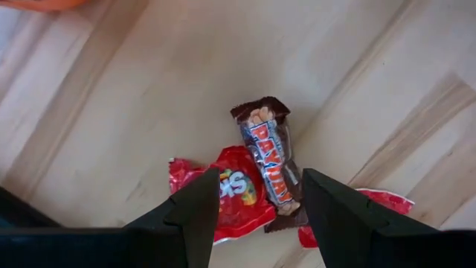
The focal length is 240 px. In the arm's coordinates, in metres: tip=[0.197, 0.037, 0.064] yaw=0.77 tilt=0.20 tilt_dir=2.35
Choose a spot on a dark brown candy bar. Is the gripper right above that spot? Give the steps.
Dark brown candy bar: pixel (260, 115)
Going straight down, the gripper lands at: (255, 153)
Gap right in the picture ≈ 0.003 m
Gap up in the picture ≈ 0.025 m
Picture right, in the arm's axes = (cos(yaw), sin(yaw)) = (cos(0.77), sin(0.77)) = (0.718, 0.696)
Picture up, in the arm's axes = (-sin(yaw), cos(yaw)) = (-0.696, 0.718)
Move = gap right × picture right + gap up × picture up = 0.003 × (0.718, 0.696) + 0.025 × (-0.696, 0.718) = (-0.015, 0.020) m
Goal = tip + move = (0.197, 0.037) + (-0.015, 0.020) = (0.182, 0.057) m
Length of the move = √((-0.015)² + 0.020²) = 0.025 m
Lined up (within 0.02 m)? 0.025 ≥ 0.02, so no
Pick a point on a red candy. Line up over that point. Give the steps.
Red candy: pixel (247, 212)
Going straight down, the gripper lands at: (255, 153)
Gap right in the picture ≈ -0.006 m
Gap up in the picture ≈ -0.041 m
Picture right, in the arm's axes = (cos(yaw), sin(yaw)) = (cos(0.77), sin(0.77)) = (0.718, 0.696)
Picture up, in the arm's axes = (-sin(yaw), cos(yaw)) = (-0.696, 0.718)
Move = gap right × picture right + gap up × picture up = -0.006 × (0.718, 0.696) + (-0.041) × (-0.696, 0.718) = (0.024, -0.034) m
Goal = tip + move = (0.197, 0.037) + (0.024, -0.034) = (0.221, 0.003) m
Length of the move = √(0.024² + (-0.034)²) = 0.042 m
Lined up before moving (within 0.02 m)? 0.042 ≥ 0.02, so no
